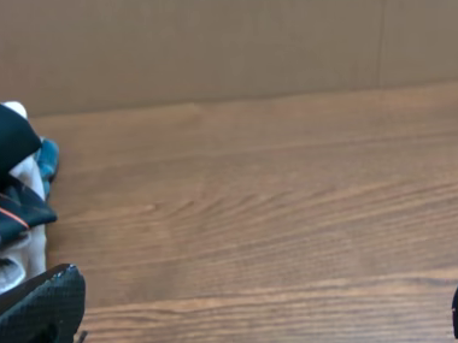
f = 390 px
From the tips of the fingers, how far forward along the approach axis is the white garment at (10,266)?

I'd say 13.4 centimetres.

How much lateral travel brings the tool tip in line with the white garment?

About 18.1 centimetres to the left, I think.

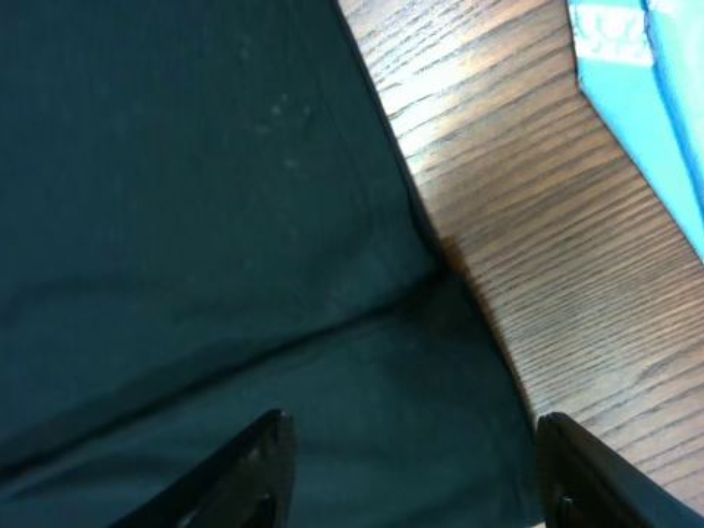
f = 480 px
From the tips of the fingers, how far forward along the approach axis is the black cloth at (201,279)?

I'd say 13.1 centimetres.

How much lateral travel brings the tool tip in line with the black cloth?

About 10.2 centimetres to the left, I think.

